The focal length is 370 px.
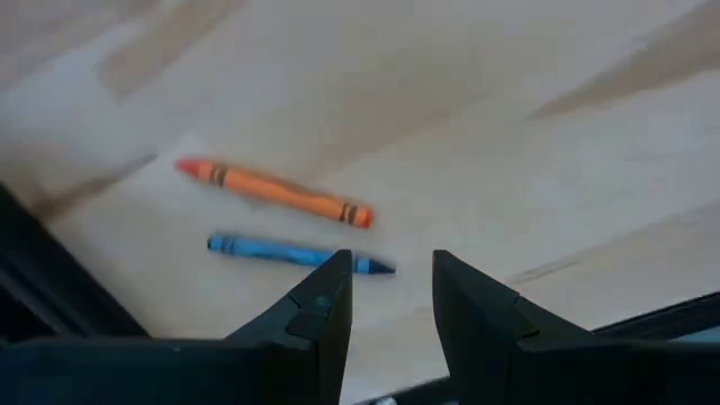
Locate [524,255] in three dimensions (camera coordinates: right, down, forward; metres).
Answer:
(0.079, 0.025, 0.177)

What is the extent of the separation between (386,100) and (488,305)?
0.10 metres

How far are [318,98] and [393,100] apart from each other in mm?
31

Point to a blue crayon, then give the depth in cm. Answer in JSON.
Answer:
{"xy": [295, 252], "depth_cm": 18.1}

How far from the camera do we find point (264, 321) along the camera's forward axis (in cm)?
6.3

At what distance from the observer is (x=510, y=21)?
0.442ft

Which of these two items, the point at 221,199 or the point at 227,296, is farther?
the point at 227,296

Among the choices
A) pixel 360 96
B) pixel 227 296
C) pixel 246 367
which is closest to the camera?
pixel 246 367

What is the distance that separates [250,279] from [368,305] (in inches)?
2.54

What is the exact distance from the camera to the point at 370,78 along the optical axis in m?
0.15

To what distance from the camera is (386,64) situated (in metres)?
0.14

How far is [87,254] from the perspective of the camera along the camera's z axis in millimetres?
194

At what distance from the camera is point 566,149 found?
0.503ft

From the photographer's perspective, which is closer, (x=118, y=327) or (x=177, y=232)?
(x=177, y=232)

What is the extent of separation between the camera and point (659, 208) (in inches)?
6.38

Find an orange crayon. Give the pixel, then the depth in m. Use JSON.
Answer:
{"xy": [273, 192], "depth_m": 0.168}

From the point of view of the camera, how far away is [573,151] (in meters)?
0.15

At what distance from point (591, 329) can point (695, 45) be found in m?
0.14

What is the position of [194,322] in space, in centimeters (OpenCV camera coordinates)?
(-9.7, 6.7, 20.9)
